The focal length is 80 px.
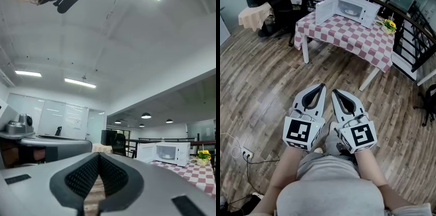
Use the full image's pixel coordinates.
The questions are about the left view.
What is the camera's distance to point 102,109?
4.296 metres

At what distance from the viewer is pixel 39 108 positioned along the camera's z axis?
2844mm

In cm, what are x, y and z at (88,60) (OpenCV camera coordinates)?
(-74.4, -191.4, 283.2)

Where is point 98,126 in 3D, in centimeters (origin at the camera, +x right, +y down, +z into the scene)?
(-49.5, 100.0, 406.5)

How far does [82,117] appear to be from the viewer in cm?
372.8

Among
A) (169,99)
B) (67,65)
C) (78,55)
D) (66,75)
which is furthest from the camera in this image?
(169,99)

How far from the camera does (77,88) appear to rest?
12.921ft

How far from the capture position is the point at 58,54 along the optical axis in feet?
7.796

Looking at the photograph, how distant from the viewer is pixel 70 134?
3223 mm

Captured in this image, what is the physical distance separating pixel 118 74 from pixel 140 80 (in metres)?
1.277

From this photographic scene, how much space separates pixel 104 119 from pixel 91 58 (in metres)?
3.054

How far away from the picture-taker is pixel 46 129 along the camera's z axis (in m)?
2.773

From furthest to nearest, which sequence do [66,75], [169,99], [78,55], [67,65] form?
[169,99], [66,75], [67,65], [78,55]

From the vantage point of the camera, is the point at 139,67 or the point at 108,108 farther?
the point at 108,108

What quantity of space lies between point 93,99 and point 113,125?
3359 millimetres

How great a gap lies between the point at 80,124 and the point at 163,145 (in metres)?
3.463

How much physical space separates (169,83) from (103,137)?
233.8cm

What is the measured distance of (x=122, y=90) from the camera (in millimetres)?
3566

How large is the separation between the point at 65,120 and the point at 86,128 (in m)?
1.066

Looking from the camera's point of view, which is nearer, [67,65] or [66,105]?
[67,65]

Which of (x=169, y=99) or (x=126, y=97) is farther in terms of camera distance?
(x=169, y=99)

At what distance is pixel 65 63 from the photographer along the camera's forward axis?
2.828 meters

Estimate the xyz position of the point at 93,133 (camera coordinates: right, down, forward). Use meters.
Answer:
(-0.751, 1.355, 3.875)
